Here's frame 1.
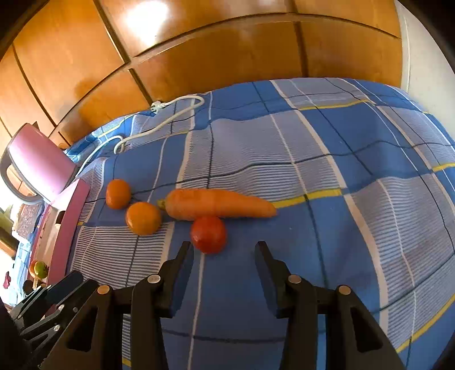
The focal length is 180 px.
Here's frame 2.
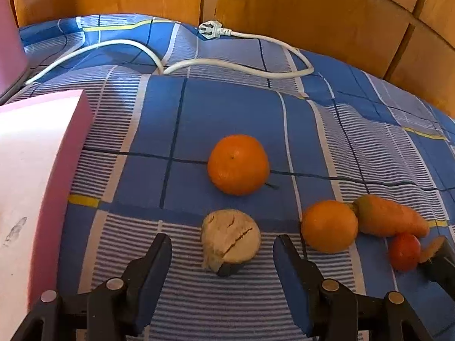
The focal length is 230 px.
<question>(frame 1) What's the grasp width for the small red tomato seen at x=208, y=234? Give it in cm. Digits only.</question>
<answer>2.9</answer>
